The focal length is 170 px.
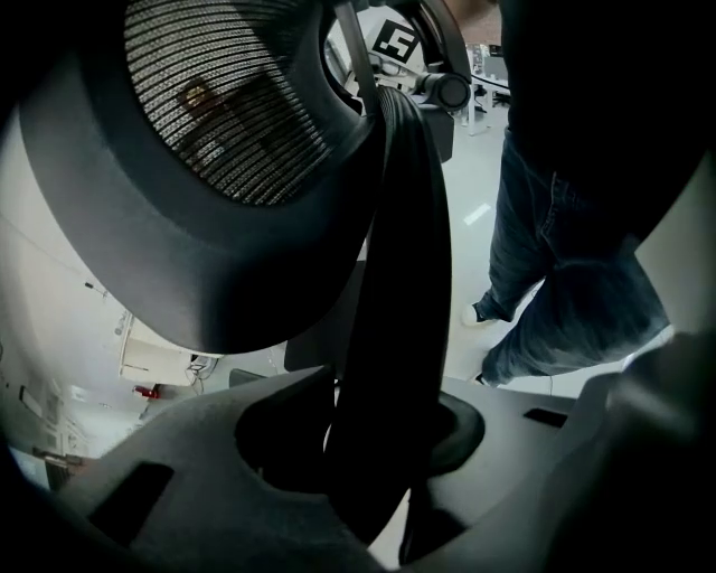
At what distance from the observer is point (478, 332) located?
85.1 centimetres

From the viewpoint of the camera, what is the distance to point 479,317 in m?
0.853
